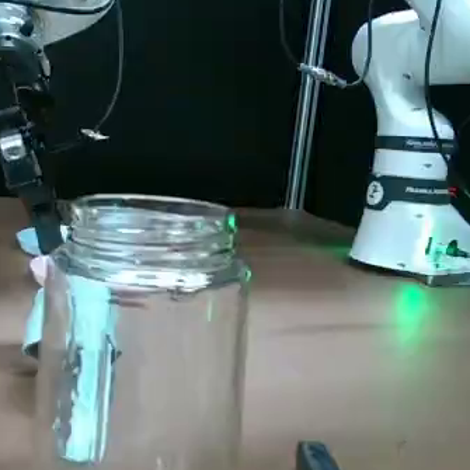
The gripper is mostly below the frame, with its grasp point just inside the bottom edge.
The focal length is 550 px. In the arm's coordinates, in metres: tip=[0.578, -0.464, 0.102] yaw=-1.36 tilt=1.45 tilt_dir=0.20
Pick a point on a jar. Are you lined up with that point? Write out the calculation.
Jar: pixel (148, 393)
Where the gripper would land if lowered straight down: (140, 449)
Error right in the picture ≈ 0.001 m
Error up in the picture ≈ -0.004 m
Picture right, in the arm's axes = (cos(yaw), sin(yaw)) = (cos(-1.36), sin(-1.36)) = (0.209, -0.978)
Picture up, in the arm's axes = (-sin(yaw), cos(yaw)) = (0.978, 0.209)
Move = error right × picture right + error up × picture up = 0.001 × (0.209, -0.978) + (-0.004) × (0.978, 0.209) = (-0.004, -0.002) m
New position = tip + move = (0.578, -0.464) + (-0.004, -0.002) = (0.574, -0.466) m
Length of the move = √((-0.004)² + (-0.002)²) = 0.004 m
Lined up (within 0.02 m)? 0.004 < 0.02, so yes
